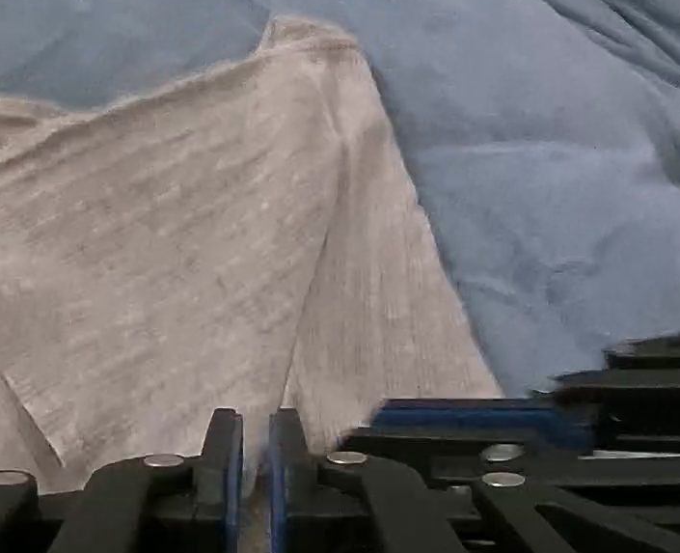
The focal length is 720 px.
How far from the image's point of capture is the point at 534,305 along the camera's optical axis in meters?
0.273

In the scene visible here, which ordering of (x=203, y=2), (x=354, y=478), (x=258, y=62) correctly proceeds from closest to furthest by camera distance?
1. (x=354, y=478)
2. (x=258, y=62)
3. (x=203, y=2)

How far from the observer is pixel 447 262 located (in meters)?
0.277

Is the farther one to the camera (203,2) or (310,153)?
(203,2)

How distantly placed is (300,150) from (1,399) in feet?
0.502

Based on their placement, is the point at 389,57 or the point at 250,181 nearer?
the point at 250,181

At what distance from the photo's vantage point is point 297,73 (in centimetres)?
31.1

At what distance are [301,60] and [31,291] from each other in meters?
0.171

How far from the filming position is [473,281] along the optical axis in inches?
10.72

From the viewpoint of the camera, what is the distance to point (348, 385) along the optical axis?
218mm

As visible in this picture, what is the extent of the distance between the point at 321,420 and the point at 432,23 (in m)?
0.281

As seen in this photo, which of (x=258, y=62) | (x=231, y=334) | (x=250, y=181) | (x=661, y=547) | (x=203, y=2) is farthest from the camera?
(x=203, y=2)

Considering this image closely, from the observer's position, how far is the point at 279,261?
0.791 ft

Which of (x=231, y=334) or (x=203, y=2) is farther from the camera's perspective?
(x=203, y=2)

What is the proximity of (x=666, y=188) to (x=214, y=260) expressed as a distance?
27.1 cm

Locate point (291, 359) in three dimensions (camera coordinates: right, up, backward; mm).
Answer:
(-15, -25, -218)

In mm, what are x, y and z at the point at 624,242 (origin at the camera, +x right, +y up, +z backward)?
(131, 15, -314)

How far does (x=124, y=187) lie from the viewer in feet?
0.790

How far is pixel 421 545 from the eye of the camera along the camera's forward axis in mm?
80

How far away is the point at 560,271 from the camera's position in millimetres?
289

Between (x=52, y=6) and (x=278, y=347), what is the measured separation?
0.218 meters

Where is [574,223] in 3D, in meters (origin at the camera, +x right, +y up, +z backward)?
(0.106, 0.023, -0.313)

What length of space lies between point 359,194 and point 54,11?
17.8 cm
